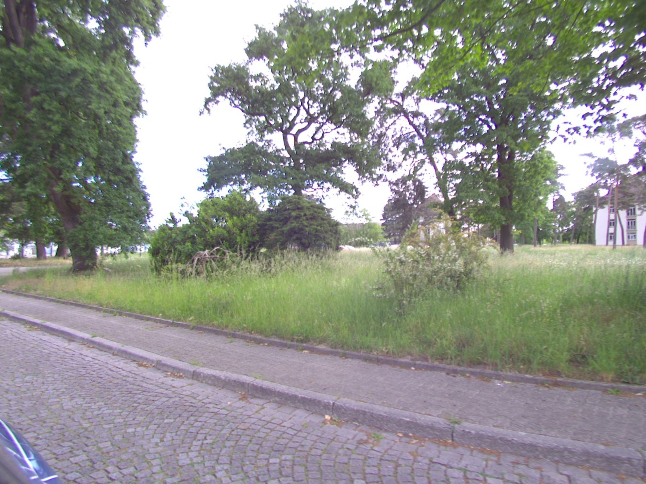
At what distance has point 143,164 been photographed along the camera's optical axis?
19.4m

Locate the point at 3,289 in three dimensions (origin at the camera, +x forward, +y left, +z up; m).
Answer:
(15.10, 11.50, -1.68)

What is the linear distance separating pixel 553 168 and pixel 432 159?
10.7 metres

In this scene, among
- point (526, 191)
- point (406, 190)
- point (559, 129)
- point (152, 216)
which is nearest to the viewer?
point (559, 129)

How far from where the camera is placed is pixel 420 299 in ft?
22.5

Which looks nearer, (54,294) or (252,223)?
(54,294)

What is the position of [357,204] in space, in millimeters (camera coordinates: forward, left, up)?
(30176, -2612, 2710)

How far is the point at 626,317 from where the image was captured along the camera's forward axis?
5.38 meters

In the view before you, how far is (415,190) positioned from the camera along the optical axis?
121ft

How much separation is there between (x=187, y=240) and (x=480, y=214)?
75.0ft

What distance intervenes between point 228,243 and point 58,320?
7.56m

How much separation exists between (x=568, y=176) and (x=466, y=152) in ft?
171

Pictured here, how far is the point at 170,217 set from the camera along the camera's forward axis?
57.8 feet

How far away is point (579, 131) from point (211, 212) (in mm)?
12936

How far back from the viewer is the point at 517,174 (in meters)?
30.0

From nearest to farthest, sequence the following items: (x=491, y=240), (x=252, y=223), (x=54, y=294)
(x=491, y=240)
(x=54, y=294)
(x=252, y=223)

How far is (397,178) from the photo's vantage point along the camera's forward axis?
124 ft

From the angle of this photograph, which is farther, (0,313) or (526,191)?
(526,191)

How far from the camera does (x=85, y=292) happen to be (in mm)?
12025

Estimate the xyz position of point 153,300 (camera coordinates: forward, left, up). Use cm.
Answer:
(883, 362, -121)

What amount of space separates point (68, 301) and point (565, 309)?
11.7 metres

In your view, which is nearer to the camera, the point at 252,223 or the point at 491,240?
the point at 491,240

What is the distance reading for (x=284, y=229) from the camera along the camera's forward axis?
15.6 metres
